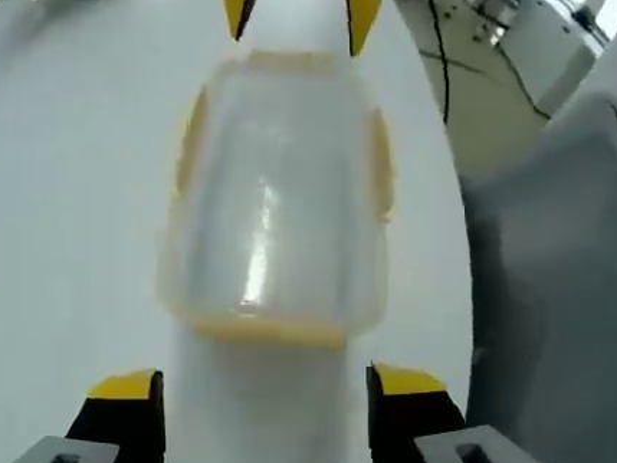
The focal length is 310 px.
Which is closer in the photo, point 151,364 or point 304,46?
point 151,364

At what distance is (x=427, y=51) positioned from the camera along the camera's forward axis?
1.64 metres

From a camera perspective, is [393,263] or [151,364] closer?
[151,364]

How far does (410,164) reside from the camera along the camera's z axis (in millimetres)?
269

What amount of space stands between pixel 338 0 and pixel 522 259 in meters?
0.43

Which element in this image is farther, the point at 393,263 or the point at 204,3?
the point at 204,3

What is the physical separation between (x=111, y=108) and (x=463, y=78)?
2042mm

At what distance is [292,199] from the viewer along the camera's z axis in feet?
0.77

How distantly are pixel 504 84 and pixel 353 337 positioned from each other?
2.43 m

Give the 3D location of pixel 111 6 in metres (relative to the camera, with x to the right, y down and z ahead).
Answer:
(-0.306, -0.376, 0.318)

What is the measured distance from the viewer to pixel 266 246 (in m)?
0.22

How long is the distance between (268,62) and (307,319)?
0.854 ft

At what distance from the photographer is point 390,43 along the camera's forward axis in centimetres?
34.6

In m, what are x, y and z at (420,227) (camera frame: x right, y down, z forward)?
(0.095, -0.003, 0.246)

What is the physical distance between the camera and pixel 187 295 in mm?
194

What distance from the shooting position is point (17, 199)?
0.620 feet

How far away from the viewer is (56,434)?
0.426 feet

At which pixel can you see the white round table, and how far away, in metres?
(13,213), 0.183 metres
